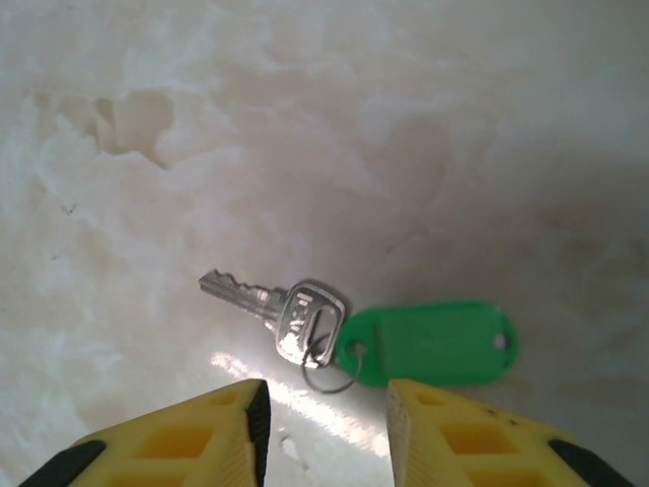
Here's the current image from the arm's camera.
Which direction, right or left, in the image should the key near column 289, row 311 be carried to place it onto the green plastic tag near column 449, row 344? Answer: Right
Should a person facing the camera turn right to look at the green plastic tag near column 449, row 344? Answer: No
